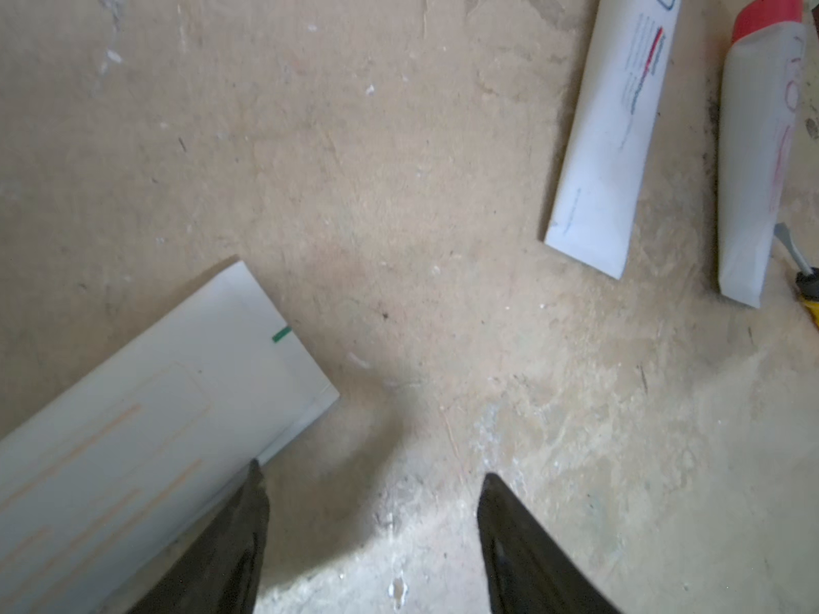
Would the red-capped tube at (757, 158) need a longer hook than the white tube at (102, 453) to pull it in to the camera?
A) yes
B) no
A) yes

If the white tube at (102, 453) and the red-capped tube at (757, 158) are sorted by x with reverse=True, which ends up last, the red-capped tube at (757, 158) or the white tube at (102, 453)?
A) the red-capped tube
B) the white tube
B) the white tube

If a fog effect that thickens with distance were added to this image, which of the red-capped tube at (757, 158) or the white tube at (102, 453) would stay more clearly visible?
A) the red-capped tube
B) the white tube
B) the white tube

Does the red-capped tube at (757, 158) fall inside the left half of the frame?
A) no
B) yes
A) no

